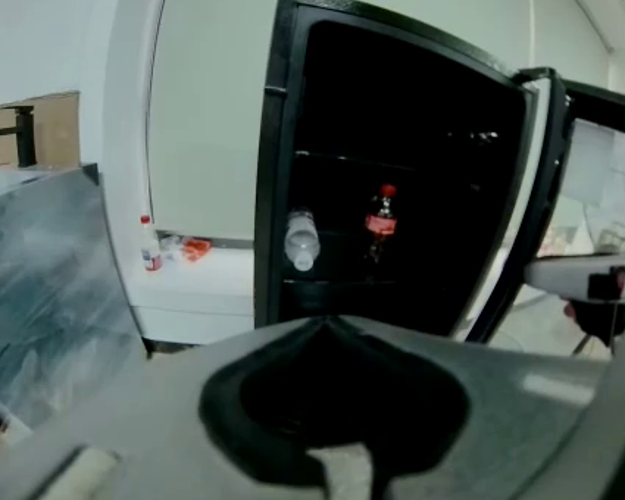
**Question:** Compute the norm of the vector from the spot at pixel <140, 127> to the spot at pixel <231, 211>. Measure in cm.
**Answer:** About 47.1 cm.

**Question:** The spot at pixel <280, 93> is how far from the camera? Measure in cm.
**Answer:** Its depth is about 17.6 cm.

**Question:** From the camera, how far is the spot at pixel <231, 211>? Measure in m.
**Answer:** Around 0.849 m.

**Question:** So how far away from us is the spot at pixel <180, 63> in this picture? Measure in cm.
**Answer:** Looks like 52.6 cm.

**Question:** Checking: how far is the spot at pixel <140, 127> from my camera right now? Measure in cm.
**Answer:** Depth: 59.4 cm.

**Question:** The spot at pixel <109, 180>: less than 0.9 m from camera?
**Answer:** Yes.

